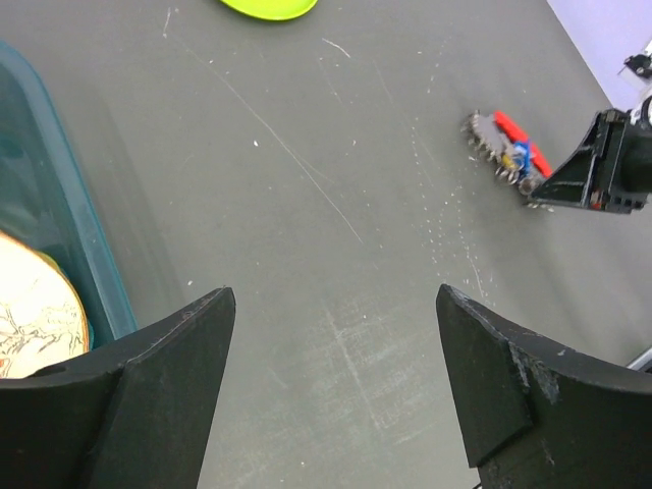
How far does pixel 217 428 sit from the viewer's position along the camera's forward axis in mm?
329

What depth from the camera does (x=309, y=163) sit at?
0.432 m

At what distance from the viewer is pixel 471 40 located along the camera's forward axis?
57.9cm

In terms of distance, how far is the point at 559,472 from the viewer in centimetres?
7.0

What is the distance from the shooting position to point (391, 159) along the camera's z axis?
1.535 ft

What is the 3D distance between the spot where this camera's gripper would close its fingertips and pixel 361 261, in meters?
0.268

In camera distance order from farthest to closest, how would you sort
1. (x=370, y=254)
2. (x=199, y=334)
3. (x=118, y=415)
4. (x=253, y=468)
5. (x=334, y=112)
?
(x=334, y=112) → (x=370, y=254) → (x=253, y=468) → (x=199, y=334) → (x=118, y=415)

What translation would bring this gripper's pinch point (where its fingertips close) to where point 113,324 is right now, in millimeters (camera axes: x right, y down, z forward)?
(-144, 33, 110)

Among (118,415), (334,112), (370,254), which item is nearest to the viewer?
(118,415)

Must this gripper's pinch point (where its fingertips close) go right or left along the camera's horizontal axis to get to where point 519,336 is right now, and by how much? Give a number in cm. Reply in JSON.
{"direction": "right", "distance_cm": 4.4}

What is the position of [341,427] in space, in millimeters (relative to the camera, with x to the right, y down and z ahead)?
(10, 166, 360)

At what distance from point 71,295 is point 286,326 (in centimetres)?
17.5

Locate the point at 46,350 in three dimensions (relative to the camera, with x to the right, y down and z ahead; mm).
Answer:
(-198, 74, 274)

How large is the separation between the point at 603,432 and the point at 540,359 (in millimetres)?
24

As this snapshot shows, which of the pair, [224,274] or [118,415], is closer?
[118,415]

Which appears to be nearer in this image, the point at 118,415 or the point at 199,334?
the point at 118,415

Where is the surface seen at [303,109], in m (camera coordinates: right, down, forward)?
(-0.032, -0.154, 0.451)

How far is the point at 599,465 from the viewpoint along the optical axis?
60 mm

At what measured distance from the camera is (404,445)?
37.3cm

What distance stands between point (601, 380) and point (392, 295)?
0.354 metres

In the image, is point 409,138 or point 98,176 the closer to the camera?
point 98,176

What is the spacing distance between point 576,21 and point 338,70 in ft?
1.608

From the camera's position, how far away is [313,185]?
16.76 inches

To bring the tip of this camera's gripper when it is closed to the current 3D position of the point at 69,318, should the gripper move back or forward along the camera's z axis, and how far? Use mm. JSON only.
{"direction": "forward", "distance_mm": 127}

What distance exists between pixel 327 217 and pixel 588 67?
0.557m

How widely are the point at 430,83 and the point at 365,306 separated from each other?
1.045 feet

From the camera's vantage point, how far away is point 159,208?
14.51 inches
